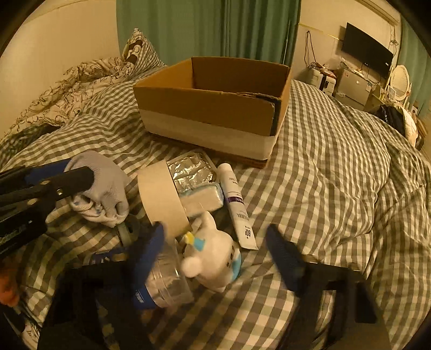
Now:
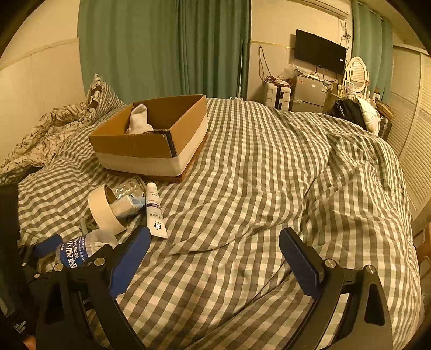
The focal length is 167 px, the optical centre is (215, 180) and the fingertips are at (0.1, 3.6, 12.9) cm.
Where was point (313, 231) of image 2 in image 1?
[383, 248]
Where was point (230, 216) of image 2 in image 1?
[327, 225]
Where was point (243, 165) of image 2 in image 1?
[324, 160]
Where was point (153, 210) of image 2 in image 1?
[239, 207]
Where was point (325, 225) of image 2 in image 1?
[395, 243]
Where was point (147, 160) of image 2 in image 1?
[227, 132]
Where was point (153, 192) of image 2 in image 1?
[232, 178]
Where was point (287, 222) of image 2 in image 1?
[364, 235]
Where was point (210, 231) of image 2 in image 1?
[313, 245]
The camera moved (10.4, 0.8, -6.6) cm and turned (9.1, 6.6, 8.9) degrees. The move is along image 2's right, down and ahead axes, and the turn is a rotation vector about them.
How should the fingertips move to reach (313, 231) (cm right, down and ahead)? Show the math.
In image 1: (383, 248)
Lens distortion: too large to triangulate
Depth ≈ 21.5 cm
Right of the camera ≈ 15.0 cm
Down from the camera ≈ 7.9 cm
Offset = (right, down, depth) - fingertips = (15.0, 7.9, 21.5) - (0.1, 3.6, 12.9) = (14.9, 4.3, 8.6) cm
Would the fingertips close on that exact spot? no
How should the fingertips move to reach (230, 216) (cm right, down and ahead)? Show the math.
In image 1: (327, 225)
Lens distortion: too large to triangulate
Depth ≈ 23.6 cm
Right of the camera = (x - centre x) · depth / focal length = (230 - 215) · 23.6 / 167 = 2.1 cm
Down from the camera = (y - centre y) · depth / focal length = (216 - 180) · 23.6 / 167 = 5.1 cm
Offset = (right, down, depth) - fingertips = (2.1, 5.1, 23.6) - (0.1, 3.6, 12.9) = (2.0, 1.5, 10.7) cm
Would the fingertips close on that exact spot? no
